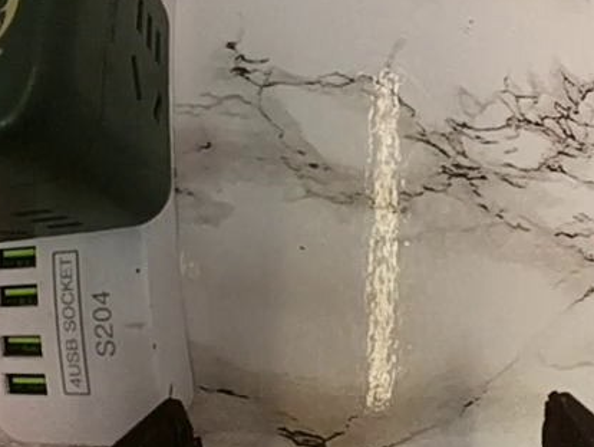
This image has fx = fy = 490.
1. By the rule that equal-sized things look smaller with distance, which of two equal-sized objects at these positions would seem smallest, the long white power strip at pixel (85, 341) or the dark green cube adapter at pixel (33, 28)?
the long white power strip
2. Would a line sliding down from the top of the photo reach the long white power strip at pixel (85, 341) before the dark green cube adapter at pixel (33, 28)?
no
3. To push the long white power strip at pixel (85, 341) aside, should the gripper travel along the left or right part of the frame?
left
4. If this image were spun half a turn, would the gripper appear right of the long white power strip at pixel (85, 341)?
no
